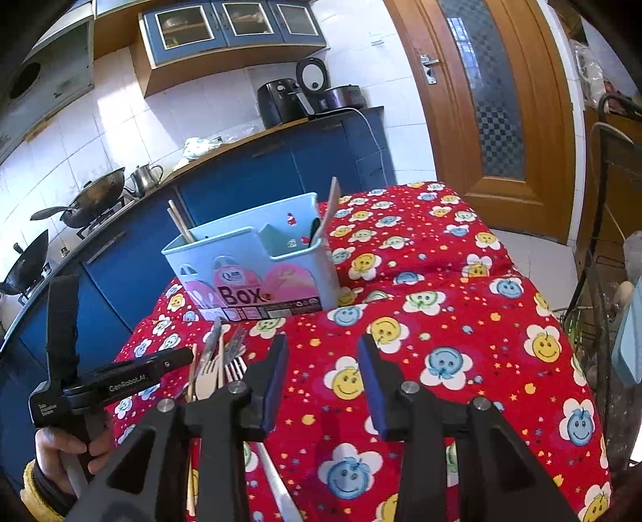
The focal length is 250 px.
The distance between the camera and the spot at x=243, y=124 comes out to 1.170 meters.
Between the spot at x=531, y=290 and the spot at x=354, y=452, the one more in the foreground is the spot at x=354, y=452.
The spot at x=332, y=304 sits 0.262 meters from the camera.
